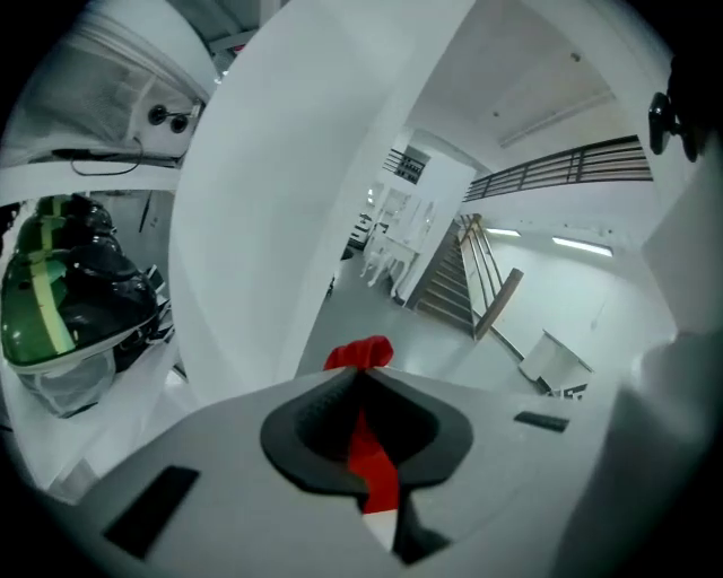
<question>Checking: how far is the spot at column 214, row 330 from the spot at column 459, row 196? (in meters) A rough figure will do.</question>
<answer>2.5m</answer>
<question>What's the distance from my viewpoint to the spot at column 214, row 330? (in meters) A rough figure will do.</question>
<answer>0.2m</answer>
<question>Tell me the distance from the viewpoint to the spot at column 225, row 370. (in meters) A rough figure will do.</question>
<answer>0.2m</answer>
